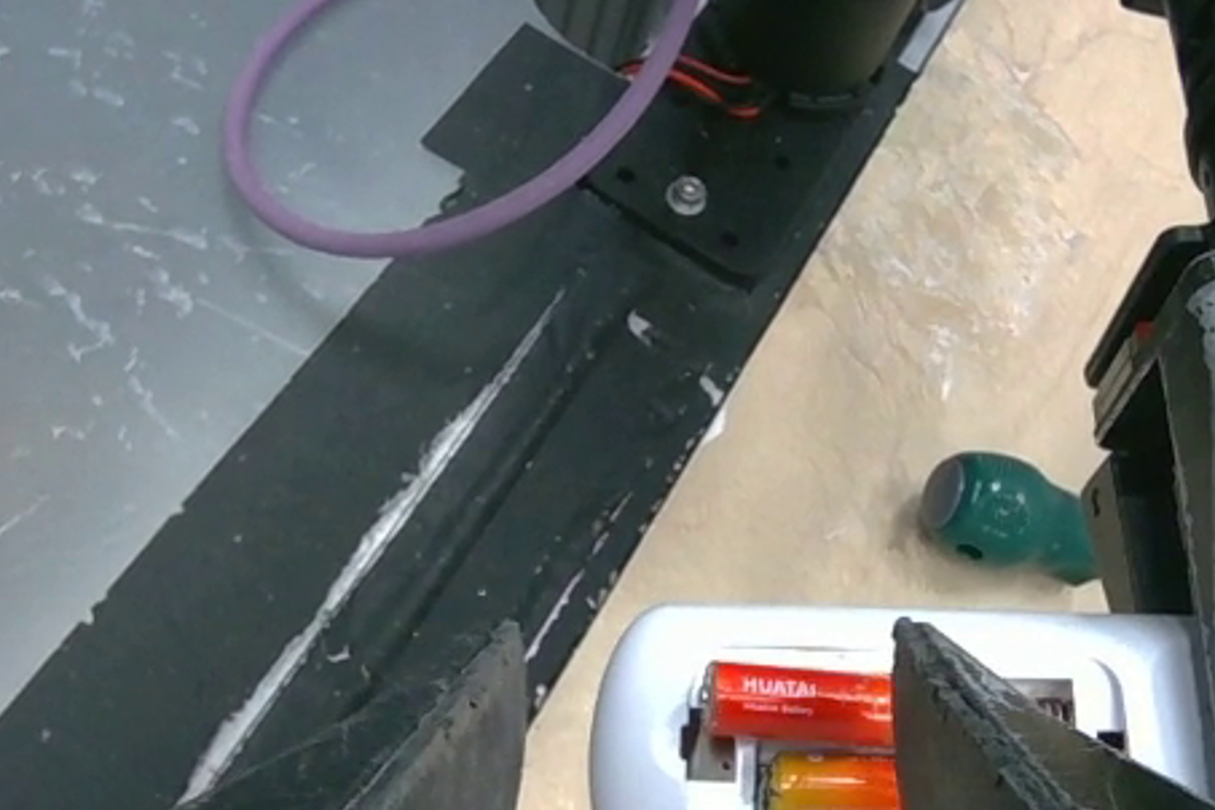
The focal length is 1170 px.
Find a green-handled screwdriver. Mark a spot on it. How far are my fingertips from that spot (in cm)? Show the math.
Where the fingertips would meet: at (709, 651), depth: about 14.8 cm
Green-handled screwdriver: at (999, 516), depth: about 33.8 cm
Ahead = object depth - fingertip depth = 33.8 - 14.8 = 19.0 cm
Right of the fingertips: about 8.1 cm
Down from the fingertips: about -0.6 cm
Straight-line distance = sqrt(ahead^2 + right^2 + down^2) = sqrt(19.0^2 + 8.1^2 + (-0.6)^2) = 20.7 cm
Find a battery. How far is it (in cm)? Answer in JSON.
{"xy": [816, 789], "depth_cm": 15.9}
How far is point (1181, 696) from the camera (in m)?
0.16
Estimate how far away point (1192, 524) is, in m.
0.16
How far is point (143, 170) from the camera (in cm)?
34.3
